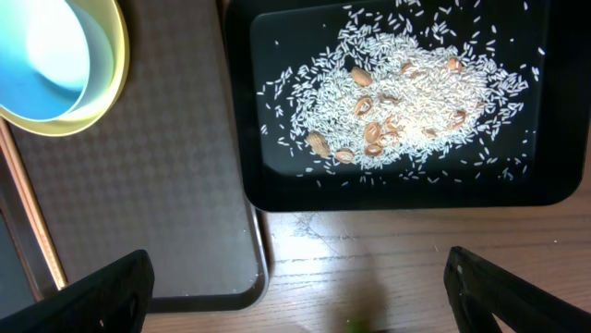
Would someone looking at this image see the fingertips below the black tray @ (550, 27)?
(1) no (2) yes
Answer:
2
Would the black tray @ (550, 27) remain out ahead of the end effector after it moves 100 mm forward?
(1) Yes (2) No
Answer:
1
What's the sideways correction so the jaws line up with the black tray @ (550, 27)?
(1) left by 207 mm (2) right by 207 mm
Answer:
2
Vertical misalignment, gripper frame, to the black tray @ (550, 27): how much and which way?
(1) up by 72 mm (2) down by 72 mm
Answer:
1
